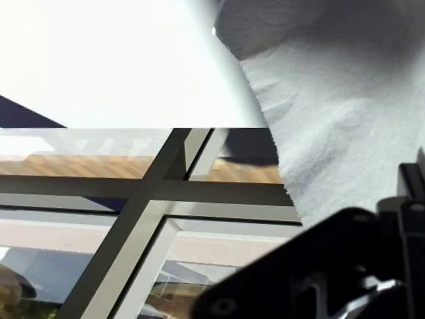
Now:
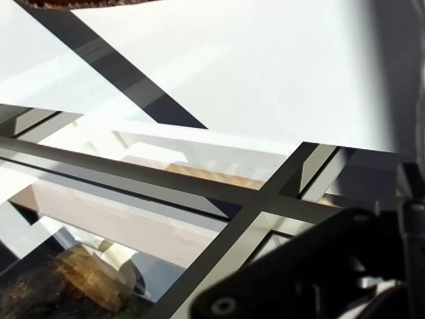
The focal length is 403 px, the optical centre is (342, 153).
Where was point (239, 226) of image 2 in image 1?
[130, 217]
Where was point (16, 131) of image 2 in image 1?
out of view
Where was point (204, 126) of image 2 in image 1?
[62, 126]
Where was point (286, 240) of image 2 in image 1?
[183, 222]
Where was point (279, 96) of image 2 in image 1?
[141, 88]
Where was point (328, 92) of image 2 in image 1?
[192, 81]
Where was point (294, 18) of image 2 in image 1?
[138, 14]
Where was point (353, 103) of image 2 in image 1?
[219, 88]
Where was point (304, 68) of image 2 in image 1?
[161, 60]
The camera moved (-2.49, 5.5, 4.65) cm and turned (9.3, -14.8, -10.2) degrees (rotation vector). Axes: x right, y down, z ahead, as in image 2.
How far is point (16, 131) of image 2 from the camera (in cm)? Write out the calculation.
Same point in image 1: out of view, so can't triangulate
Depth: about 142.8 cm
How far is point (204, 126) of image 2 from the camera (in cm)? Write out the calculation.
Same point in image 1: (62, 126)
Lens distortion: small
Corrected for the turn = (62, 126) rotated by (-9.3, 14.8, 10.2) degrees = (198, 156)
Parallax in y = 156 - 126 = 30 px
Pixels from centre = 156 - 153 = 3 px
Depth = (focal length * move down - pixels from centre * move ahead) / parallax = (403 * 5.5 - 3 * 4.65) / 30 = (2216.5 - 13.95) / 30 = 2202.55 / 30 = 73.4 cm
